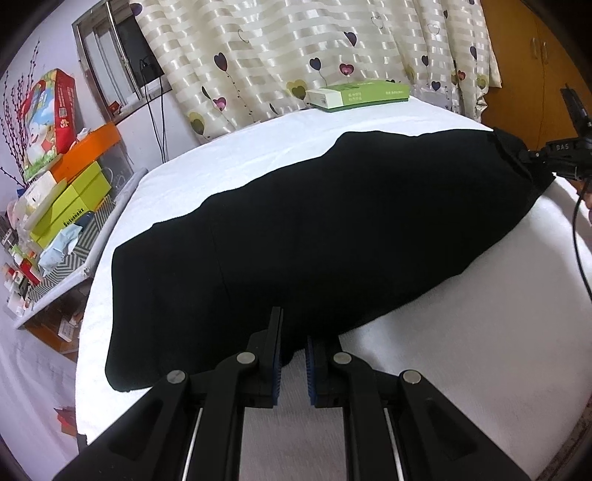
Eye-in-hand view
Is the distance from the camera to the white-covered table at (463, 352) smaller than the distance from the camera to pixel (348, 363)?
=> no
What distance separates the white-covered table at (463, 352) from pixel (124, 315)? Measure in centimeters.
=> 24.1 cm
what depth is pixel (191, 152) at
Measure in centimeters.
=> 46.3 cm
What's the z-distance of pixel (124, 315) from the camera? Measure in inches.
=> 5.7 in
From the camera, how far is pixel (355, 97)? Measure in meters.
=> 0.409 m
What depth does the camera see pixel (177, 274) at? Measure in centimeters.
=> 16.1 cm
